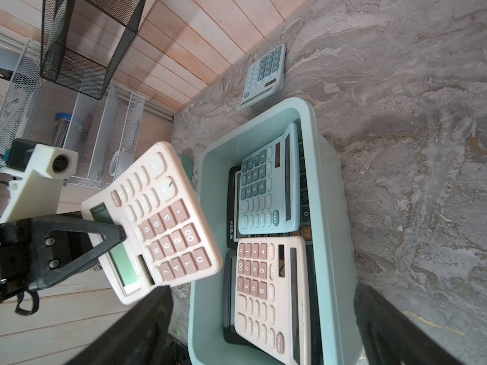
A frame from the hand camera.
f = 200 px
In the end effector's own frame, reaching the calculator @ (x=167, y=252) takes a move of 97 millimeters left, 63 millimeters down and 88 millimeters forward.
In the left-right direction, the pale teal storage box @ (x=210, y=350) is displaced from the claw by 74 millimeters left.
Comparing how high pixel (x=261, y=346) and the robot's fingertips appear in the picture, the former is lower.
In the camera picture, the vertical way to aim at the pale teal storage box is down.
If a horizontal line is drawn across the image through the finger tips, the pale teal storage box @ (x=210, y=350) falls below it.
